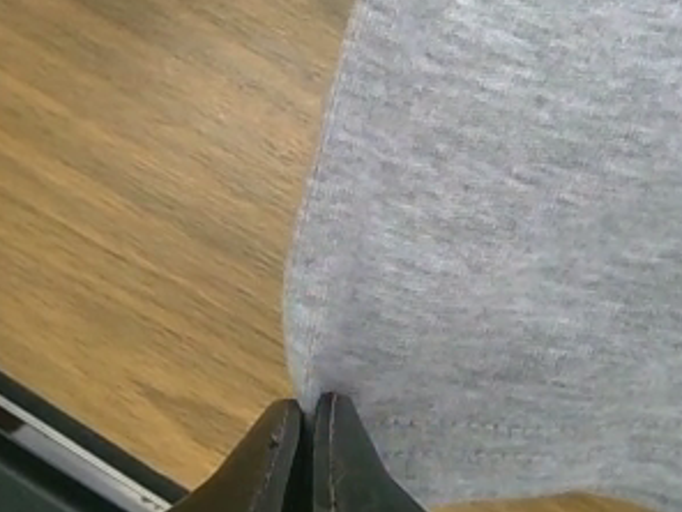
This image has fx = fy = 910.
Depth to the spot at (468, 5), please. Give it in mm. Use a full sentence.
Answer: In camera coordinates, the spot at (468, 5) has a depth of 157 millimeters.
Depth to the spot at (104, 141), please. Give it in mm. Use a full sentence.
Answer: In camera coordinates, the spot at (104, 141) has a depth of 183 millimeters.
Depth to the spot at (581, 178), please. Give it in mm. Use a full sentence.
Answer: In camera coordinates, the spot at (581, 178) has a depth of 159 millimeters.
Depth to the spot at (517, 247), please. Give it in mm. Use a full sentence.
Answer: In camera coordinates, the spot at (517, 247) has a depth of 164 millimeters.
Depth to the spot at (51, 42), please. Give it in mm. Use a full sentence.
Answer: In camera coordinates, the spot at (51, 42) has a depth of 179 millimeters.
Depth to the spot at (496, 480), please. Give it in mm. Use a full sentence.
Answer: In camera coordinates, the spot at (496, 480) has a depth of 173 millimeters.
